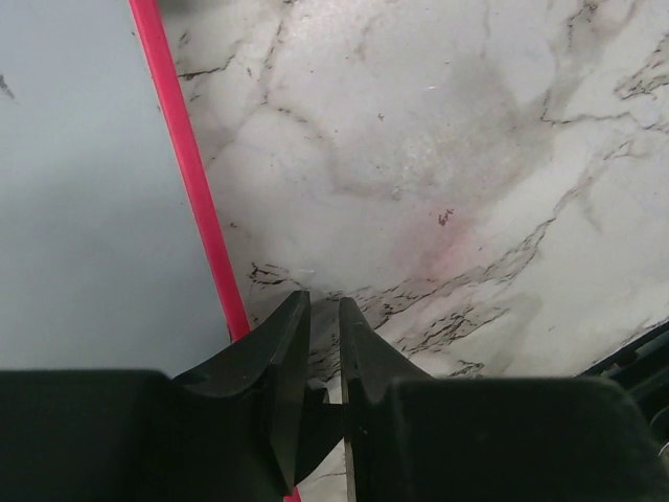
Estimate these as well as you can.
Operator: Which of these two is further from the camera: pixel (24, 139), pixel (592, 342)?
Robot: Pixel (592, 342)
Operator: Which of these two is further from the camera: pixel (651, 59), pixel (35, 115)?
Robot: Pixel (651, 59)
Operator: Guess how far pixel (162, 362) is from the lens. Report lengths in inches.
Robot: 5.9 in
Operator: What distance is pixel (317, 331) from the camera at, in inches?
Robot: 6.2 in
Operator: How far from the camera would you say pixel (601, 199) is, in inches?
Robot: 6.5 in
